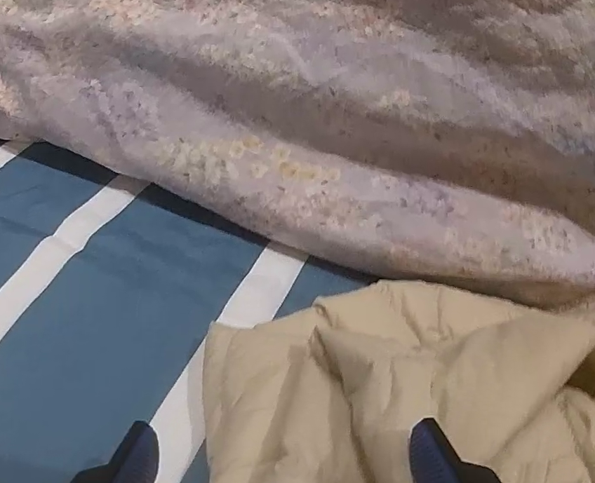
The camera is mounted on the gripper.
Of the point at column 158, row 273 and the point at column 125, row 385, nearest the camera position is the point at column 125, row 385.
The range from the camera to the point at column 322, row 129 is 25.6 centimetres.
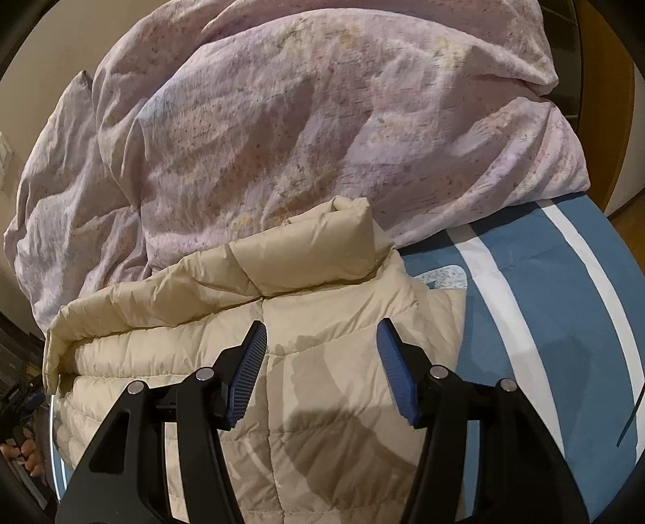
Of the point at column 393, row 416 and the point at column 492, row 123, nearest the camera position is the point at column 393, row 416.
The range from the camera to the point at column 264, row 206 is 19.5 centimetres.
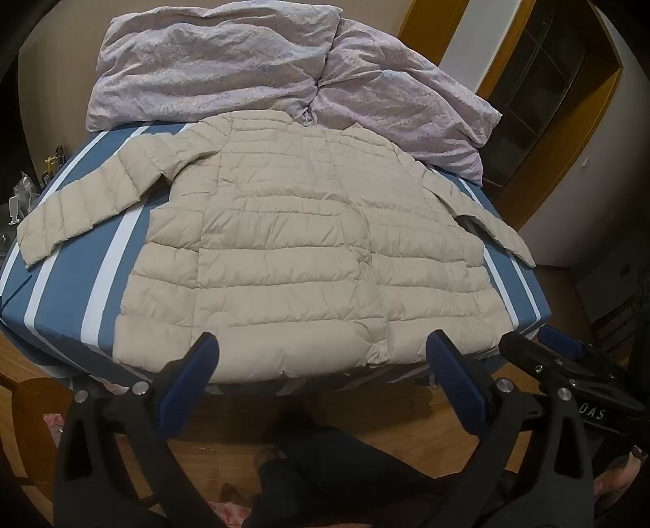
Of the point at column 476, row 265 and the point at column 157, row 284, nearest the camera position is the point at column 157, row 284.
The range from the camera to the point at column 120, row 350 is 16.4 centimetres.
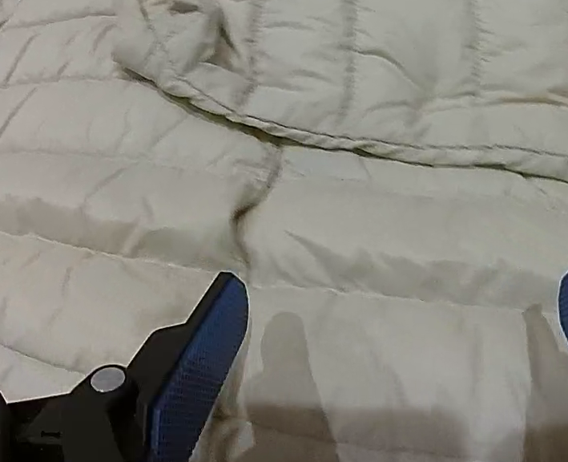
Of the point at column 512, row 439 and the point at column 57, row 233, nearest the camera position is the point at column 512, row 439.
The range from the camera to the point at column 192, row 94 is 18.8 centimetres.
